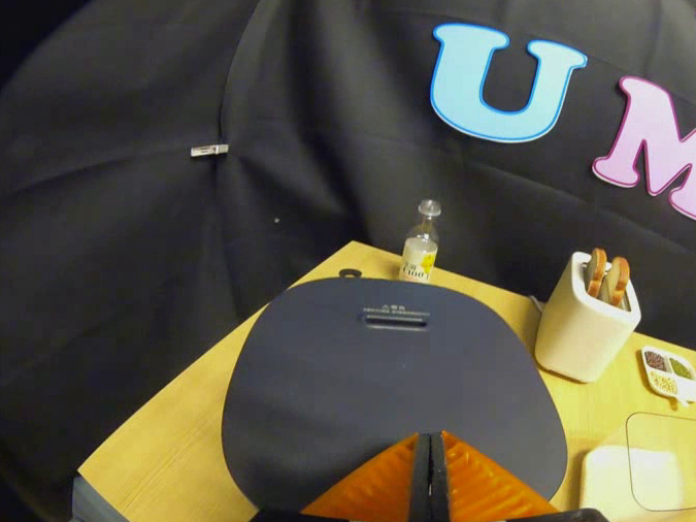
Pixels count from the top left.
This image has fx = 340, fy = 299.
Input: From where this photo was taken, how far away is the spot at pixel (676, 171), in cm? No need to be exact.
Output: Depth: 40 cm.
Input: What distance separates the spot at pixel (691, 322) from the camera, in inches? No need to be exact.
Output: Its depth is about 19 in.
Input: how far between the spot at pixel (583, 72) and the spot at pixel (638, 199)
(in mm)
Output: Just about 334 mm.
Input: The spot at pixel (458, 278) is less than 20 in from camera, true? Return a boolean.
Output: false
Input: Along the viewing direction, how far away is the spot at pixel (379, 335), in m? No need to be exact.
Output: Maybe 0.21 m.
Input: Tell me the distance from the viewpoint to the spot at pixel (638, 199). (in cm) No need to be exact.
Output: Depth: 48 cm.
